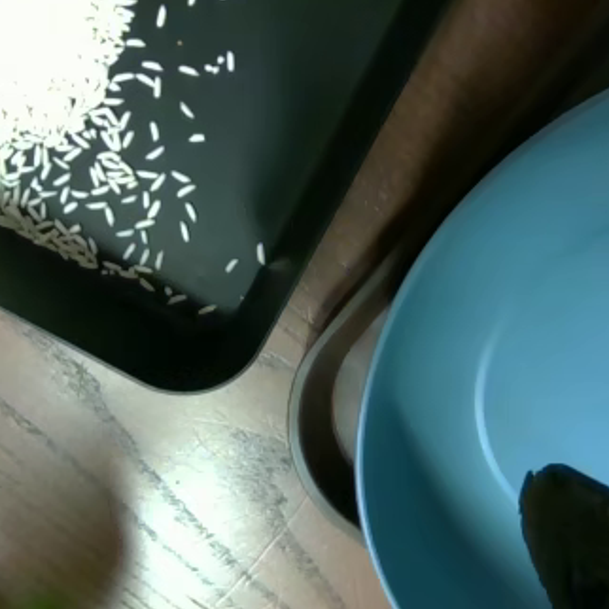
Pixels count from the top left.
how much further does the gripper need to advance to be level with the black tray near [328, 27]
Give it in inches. 5.1 in
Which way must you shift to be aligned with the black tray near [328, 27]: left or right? Right
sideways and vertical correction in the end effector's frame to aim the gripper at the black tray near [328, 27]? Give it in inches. 1.1 in right / 2.4 in up
